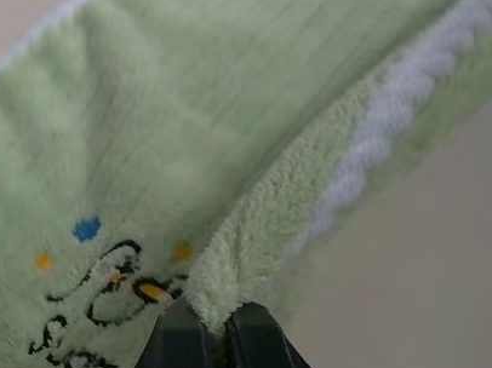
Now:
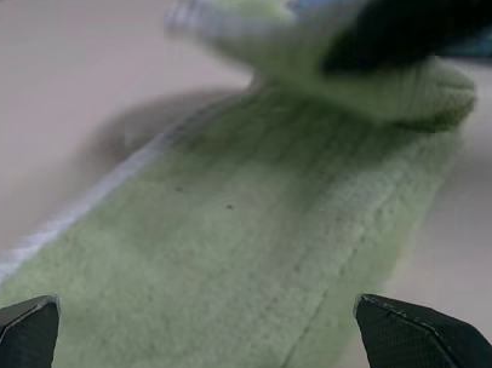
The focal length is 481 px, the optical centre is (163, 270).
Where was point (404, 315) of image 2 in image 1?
on the gripper
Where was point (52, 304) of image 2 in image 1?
on the gripper
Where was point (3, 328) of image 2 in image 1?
on the gripper
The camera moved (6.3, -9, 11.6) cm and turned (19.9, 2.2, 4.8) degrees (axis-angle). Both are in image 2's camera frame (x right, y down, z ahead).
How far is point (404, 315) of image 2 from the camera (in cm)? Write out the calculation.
In image 1: it moves with the camera, so can't triangulate
Estimated depth ≈ 8.4 cm
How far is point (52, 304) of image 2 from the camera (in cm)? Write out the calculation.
In image 1: it moves with the camera, so can't triangulate
Estimated depth ≈ 10.1 cm
